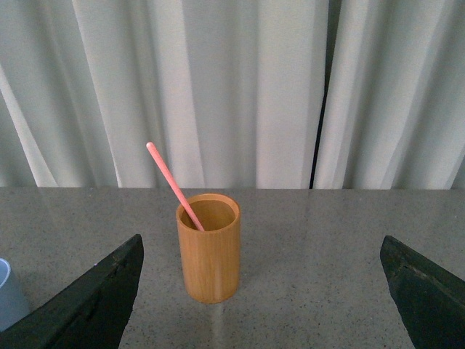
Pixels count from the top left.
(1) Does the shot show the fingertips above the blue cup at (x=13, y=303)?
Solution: Yes.
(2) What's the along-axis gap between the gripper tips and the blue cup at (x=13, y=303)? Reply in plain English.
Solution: Along the tool axis, the blue cup at (x=13, y=303) sits beyond the tool tip by 130 mm.
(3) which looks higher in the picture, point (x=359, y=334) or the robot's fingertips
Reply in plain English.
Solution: The robot's fingertips are higher in the picture.
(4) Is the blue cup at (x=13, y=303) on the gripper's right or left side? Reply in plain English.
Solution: Compared with the jaws, the blue cup at (x=13, y=303) is off to the left.
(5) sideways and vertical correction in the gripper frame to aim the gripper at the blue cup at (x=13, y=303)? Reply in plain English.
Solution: The sideways and vertical offset from the gripper's axis to the blue cup at (x=13, y=303) is 253 mm to the left and 211 mm down.
